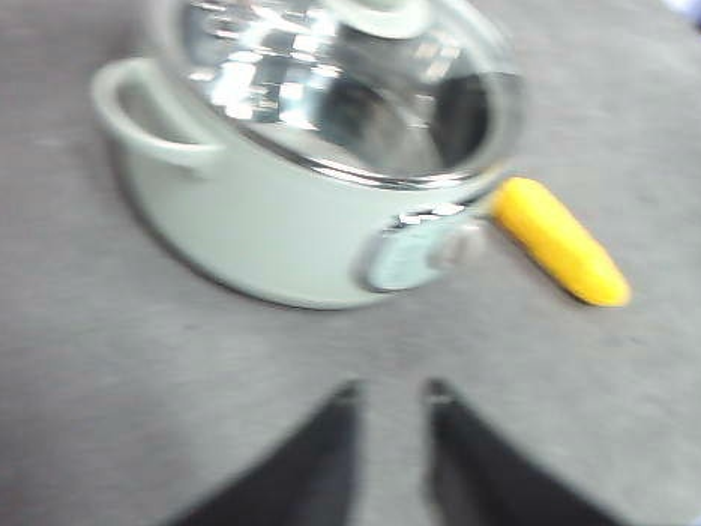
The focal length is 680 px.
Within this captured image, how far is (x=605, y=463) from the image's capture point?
453mm

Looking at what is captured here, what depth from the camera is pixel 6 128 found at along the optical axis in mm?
469

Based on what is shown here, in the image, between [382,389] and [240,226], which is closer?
[240,226]

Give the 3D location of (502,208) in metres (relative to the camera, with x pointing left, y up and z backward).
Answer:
(-0.125, 0.045, -0.554)

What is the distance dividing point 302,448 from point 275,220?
0.271 metres

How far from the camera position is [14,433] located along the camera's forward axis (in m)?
0.355

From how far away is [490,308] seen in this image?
0.506 metres

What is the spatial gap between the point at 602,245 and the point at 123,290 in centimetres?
39.8

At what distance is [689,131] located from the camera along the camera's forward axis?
2.489 feet

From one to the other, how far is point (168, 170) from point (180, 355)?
109 millimetres

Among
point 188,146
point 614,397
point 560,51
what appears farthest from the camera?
point 560,51

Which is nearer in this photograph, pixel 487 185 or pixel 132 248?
pixel 487 185

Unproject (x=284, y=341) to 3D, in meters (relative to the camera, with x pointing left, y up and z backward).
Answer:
(0.042, -0.050, -0.435)

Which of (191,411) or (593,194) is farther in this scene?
(593,194)

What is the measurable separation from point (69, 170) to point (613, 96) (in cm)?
57.2

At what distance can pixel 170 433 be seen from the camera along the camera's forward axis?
1.242 ft

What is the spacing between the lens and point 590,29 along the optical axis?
83.1 centimetres

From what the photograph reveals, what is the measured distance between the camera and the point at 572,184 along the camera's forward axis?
24.83 inches

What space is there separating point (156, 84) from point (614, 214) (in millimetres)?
437

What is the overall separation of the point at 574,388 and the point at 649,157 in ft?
1.088

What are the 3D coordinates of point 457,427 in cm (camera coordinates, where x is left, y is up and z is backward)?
(-1.7, -2.6, -10.6)

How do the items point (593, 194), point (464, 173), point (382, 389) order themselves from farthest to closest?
point (593, 194) > point (382, 389) > point (464, 173)

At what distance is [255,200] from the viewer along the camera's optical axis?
358 mm
